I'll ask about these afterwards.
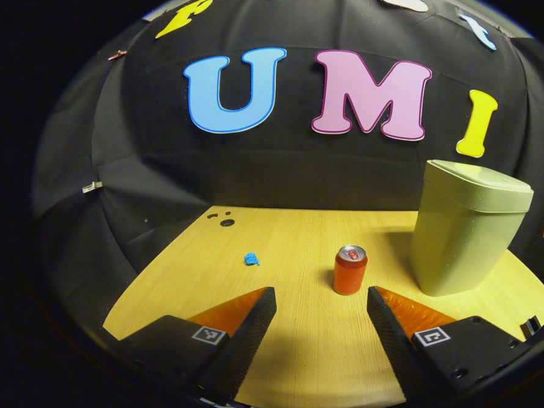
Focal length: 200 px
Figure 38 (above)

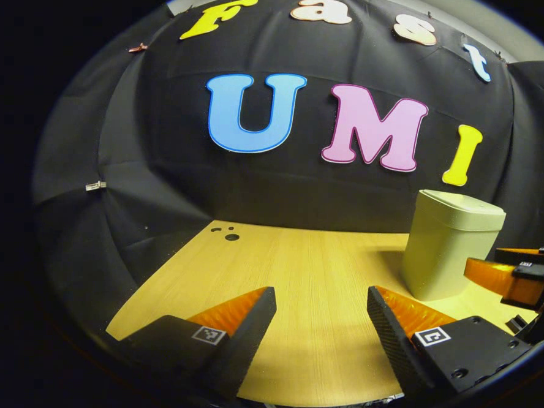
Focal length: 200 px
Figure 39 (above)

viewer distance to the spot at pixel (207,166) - 0.698 metres
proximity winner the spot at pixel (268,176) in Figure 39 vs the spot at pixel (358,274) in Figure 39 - The spot at pixel (358,274) in Figure 39
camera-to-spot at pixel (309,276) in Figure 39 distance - 0.497 metres
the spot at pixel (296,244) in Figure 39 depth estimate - 0.674 metres
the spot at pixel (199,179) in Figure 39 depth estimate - 0.729 metres
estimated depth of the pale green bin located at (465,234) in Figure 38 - 0.185 metres
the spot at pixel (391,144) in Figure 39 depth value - 0.543 metres
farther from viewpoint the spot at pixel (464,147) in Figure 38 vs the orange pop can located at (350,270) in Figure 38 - The spot at pixel (464,147) in Figure 38
